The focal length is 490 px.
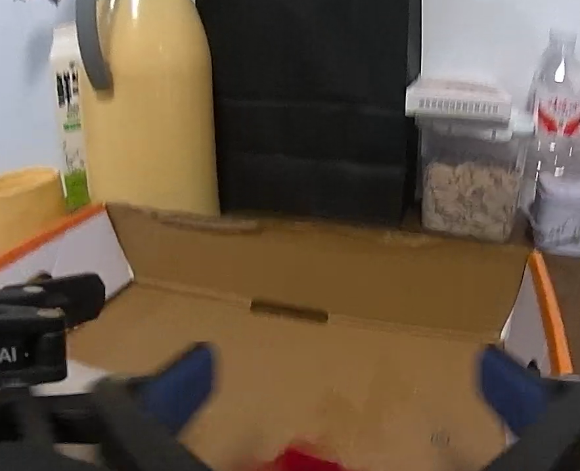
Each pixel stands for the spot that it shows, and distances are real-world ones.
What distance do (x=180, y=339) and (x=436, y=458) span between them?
0.188 meters

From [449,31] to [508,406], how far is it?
524 mm

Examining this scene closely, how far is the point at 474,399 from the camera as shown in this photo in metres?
0.256

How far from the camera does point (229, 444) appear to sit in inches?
9.47

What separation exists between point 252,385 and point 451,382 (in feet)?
0.392

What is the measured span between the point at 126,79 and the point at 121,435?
15.47 inches

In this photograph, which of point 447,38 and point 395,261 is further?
point 447,38

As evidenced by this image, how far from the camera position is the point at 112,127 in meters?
0.424

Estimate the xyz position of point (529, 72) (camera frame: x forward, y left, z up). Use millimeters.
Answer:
(507, -279, 196)

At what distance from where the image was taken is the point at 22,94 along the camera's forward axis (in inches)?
31.70

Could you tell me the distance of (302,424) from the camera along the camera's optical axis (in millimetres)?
253

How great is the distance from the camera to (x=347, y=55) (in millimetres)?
471

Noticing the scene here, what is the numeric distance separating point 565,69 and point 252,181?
1.264 ft

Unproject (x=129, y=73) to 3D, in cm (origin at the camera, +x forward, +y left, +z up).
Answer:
(40.3, 14.6, 14.3)

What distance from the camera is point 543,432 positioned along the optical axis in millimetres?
68

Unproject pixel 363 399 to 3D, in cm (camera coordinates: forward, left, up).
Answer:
(26.8, -4.1, -9.4)

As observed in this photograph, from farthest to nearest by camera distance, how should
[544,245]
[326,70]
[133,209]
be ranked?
[326,70], [544,245], [133,209]

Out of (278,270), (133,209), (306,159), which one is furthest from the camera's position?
(306,159)

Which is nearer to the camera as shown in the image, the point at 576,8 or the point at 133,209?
the point at 133,209

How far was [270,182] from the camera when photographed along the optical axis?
0.550 metres

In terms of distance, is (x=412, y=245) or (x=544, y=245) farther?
(x=544, y=245)

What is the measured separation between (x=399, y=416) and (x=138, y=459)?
0.705 ft

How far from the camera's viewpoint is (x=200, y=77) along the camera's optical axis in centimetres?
44.6
